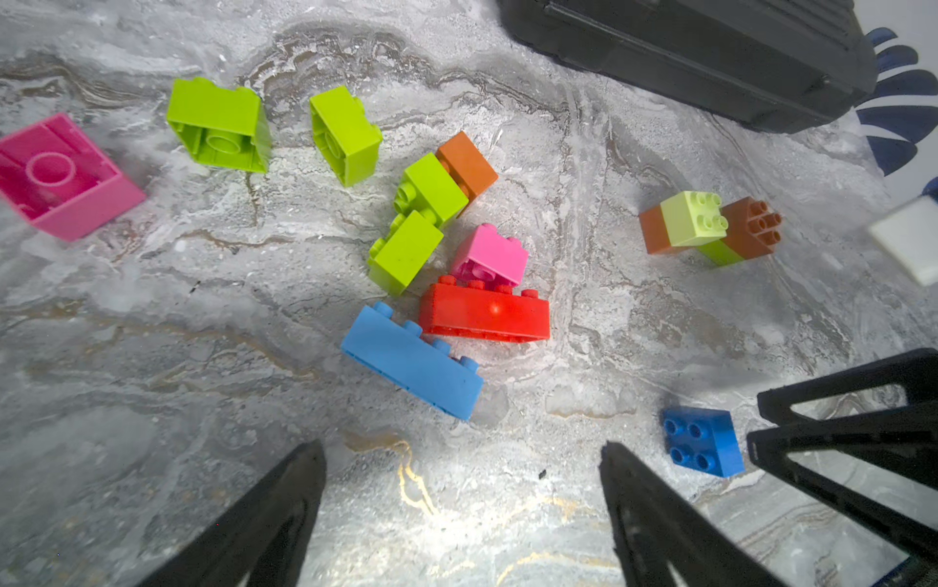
lateral correction for the blue lego brick near (x=389, y=347): Left.
approach-axis distance from fingertips to the blue lego brick near (x=389, y=347): 5.2 centimeters.
